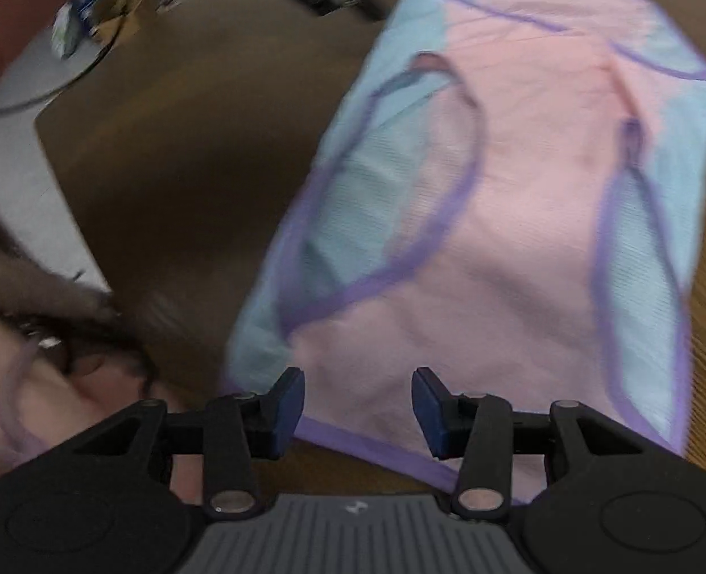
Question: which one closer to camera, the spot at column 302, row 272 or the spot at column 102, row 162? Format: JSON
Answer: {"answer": "spot at column 302, row 272"}

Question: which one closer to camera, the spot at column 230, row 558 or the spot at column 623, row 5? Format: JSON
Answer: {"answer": "spot at column 230, row 558"}

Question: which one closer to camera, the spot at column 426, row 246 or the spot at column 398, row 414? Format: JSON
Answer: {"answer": "spot at column 398, row 414"}

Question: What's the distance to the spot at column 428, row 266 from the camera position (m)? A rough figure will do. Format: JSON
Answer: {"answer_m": 0.21}

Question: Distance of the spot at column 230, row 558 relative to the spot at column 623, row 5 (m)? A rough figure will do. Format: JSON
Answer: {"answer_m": 0.51}

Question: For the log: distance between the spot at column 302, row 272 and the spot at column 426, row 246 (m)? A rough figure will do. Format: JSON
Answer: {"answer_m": 0.07}

